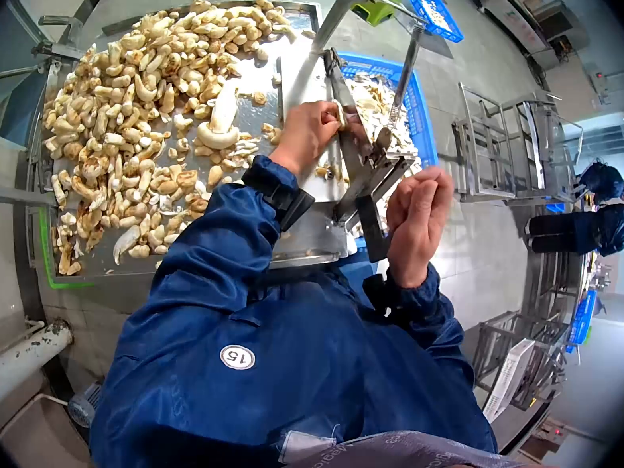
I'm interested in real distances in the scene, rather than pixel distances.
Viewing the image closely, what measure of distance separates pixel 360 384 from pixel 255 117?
0.425 metres

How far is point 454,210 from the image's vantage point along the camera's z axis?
145.6 cm

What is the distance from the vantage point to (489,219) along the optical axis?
1480 mm

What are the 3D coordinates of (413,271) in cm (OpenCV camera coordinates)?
(11.7, 4.3, 26.6)

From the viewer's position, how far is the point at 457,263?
4.920ft

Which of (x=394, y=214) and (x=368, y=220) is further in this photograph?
(x=368, y=220)

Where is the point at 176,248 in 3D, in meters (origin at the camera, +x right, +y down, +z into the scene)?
(-0.161, 0.018, 0.259)

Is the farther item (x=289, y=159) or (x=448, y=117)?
(x=448, y=117)

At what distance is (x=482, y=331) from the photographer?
1.606 m

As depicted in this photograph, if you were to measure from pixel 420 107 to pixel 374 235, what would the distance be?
1.972 ft

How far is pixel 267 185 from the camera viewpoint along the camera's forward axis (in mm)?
317

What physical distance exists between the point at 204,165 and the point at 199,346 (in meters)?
0.300

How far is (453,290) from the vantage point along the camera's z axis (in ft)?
4.960

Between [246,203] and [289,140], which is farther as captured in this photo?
[289,140]

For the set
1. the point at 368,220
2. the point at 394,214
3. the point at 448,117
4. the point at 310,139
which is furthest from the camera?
the point at 448,117

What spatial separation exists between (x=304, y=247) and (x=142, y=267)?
0.284m

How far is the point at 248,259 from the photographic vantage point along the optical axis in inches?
12.07

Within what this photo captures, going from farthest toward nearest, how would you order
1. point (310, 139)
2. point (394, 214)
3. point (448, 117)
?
1. point (448, 117)
2. point (310, 139)
3. point (394, 214)

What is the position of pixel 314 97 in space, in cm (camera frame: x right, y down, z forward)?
(0.6, -25.8, 41.4)

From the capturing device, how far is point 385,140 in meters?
0.306

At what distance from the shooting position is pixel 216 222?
0.936 ft

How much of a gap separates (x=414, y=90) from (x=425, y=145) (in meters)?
0.202

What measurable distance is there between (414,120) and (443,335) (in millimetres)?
708
